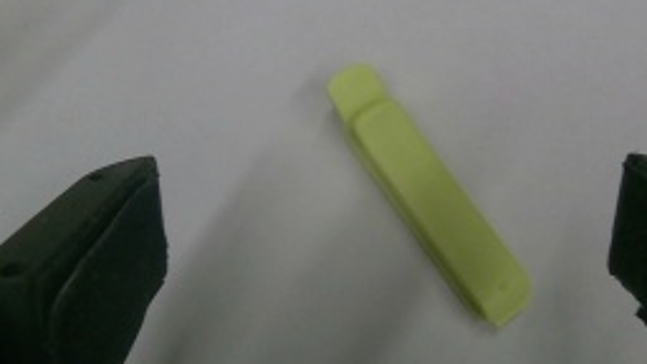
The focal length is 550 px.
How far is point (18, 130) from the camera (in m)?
0.129
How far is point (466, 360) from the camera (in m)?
0.125
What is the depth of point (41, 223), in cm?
7.3
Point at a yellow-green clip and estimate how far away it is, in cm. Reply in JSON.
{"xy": [425, 193], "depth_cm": 12.5}
